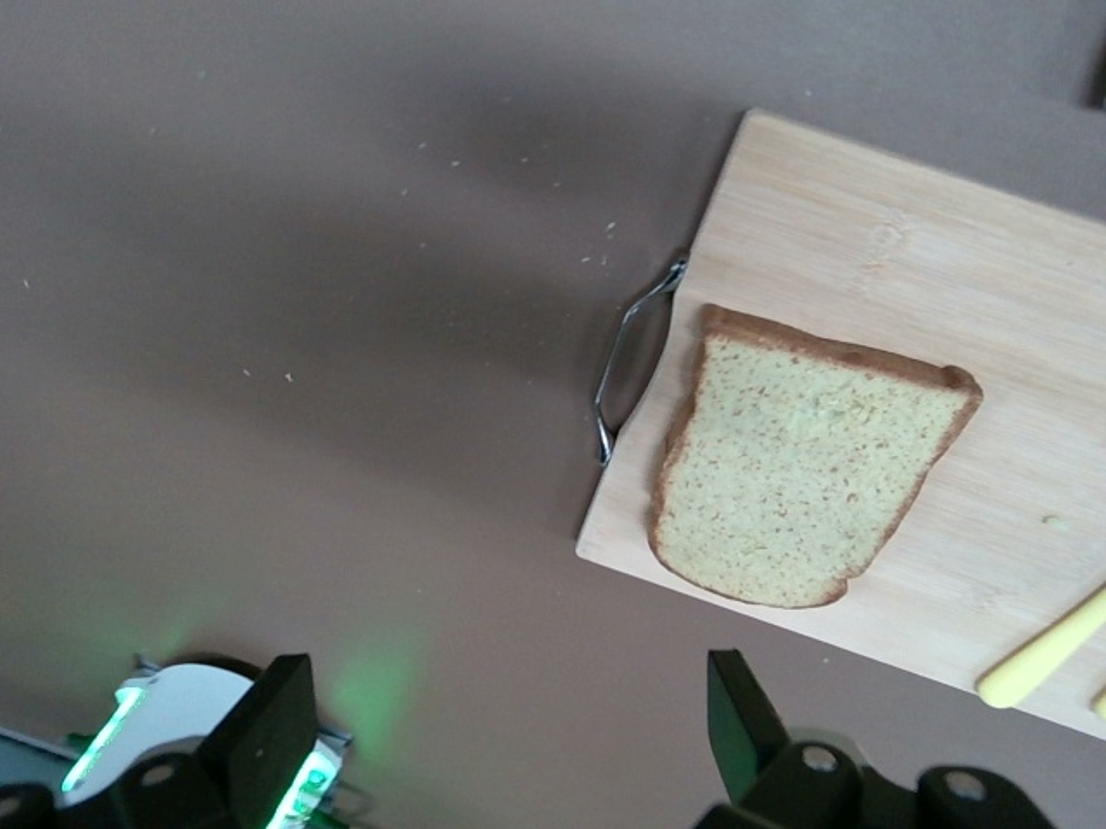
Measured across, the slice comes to 110 mm.
